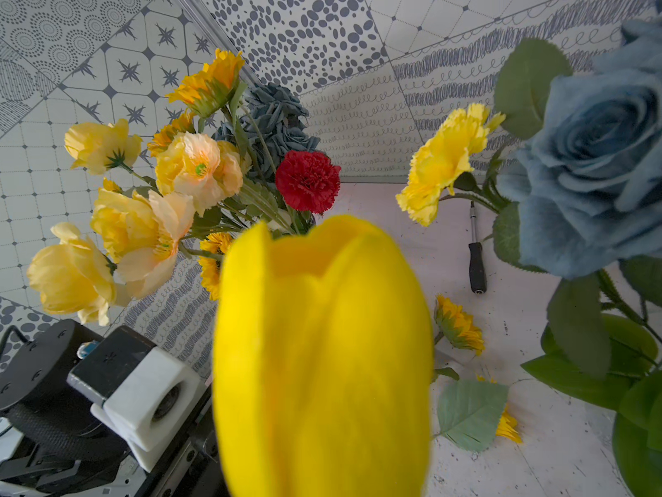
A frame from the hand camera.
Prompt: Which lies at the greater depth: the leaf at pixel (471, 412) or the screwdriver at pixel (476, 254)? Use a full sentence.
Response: Of the pair the leaf at pixel (471, 412) and the screwdriver at pixel (476, 254), the one farther out is the screwdriver.

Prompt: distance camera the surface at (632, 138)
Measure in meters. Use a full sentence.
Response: The surface at (632, 138) has a depth from the camera of 0.109 m.

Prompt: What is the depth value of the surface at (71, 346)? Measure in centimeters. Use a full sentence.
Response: From where the picture was taken, the surface at (71, 346) is about 17.3 cm away.

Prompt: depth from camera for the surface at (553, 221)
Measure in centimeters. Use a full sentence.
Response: Looking through the camera, the surface at (553, 221) is about 12.9 cm away.

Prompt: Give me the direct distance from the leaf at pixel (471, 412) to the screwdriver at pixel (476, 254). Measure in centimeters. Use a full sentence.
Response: In the real scene, the leaf at pixel (471, 412) and the screwdriver at pixel (476, 254) are separated by 23.2 cm, point to point.

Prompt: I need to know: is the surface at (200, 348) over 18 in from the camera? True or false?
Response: True

